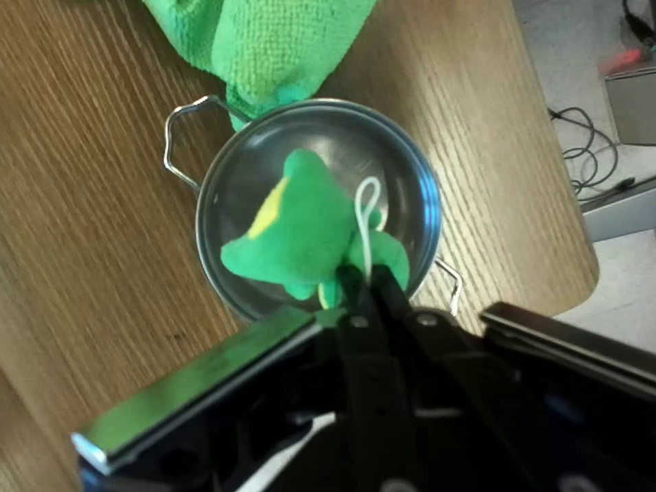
Prompt: From the camera's point of view, is pixel (377, 283) or pixel (603, 117) farther away?
Response: pixel (603, 117)

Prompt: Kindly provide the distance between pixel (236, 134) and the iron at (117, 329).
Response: not in this picture

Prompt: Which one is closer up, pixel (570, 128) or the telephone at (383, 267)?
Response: not in frame

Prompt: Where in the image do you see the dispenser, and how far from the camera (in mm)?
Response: not visible

Prompt: Find a silver pot. Give the pixel, then the depth in mm.
Response: (340, 132), 225 millimetres

Prompt: Now determine: pixel (212, 398) or pixel (396, 217), which is farther from the camera?
Response: pixel (396, 217)

